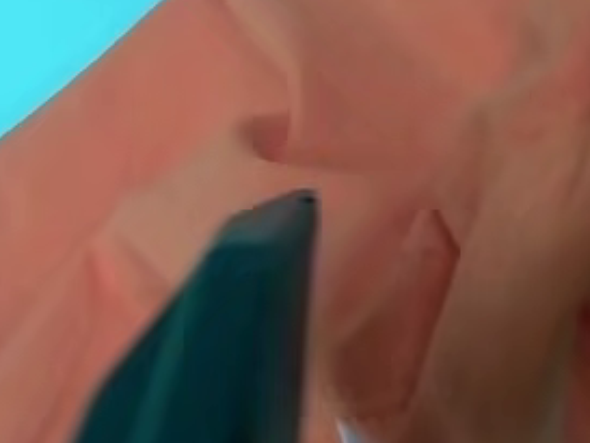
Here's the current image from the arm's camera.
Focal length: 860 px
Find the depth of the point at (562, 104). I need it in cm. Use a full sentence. The camera sees the point at (562, 104) at a depth of 7.9 centimeters.
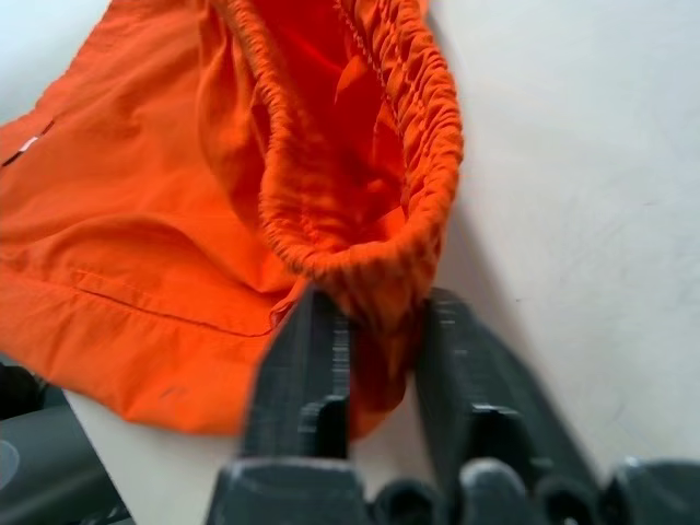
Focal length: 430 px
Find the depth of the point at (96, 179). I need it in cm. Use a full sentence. The camera sees the point at (96, 179) at a depth of 20.0 centimeters.
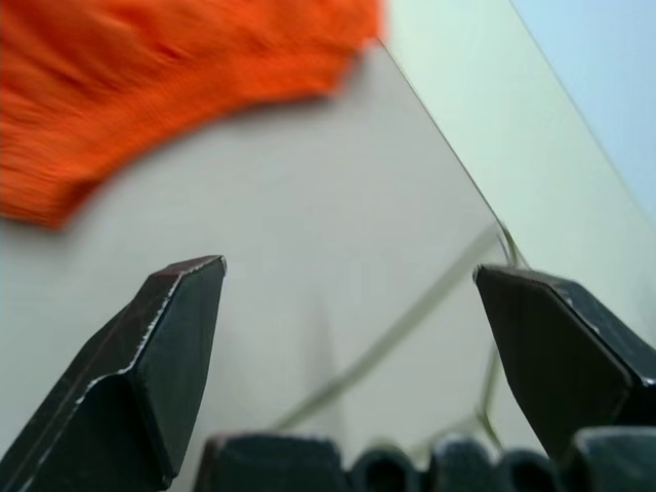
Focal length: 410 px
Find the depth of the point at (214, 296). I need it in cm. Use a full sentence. The camera sees the point at (214, 296) at a depth of 9.4 centimeters.
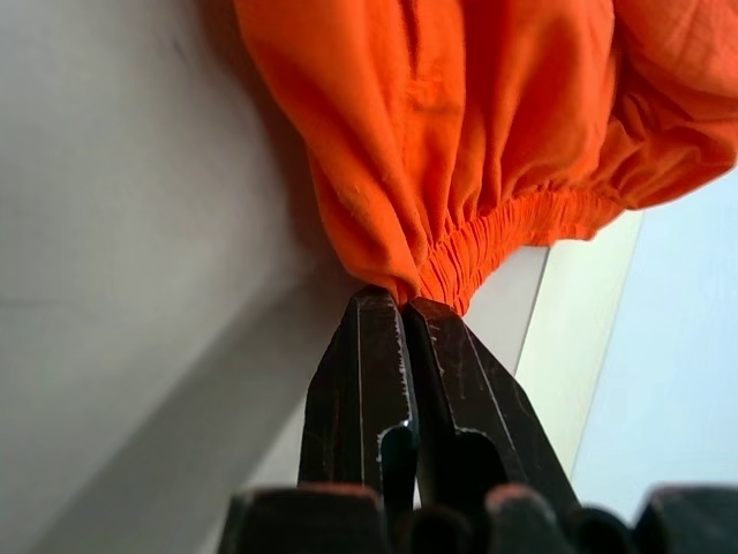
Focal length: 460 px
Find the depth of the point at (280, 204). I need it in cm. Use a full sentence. The camera sees the point at (280, 204) at a depth of 8.9 centimeters.
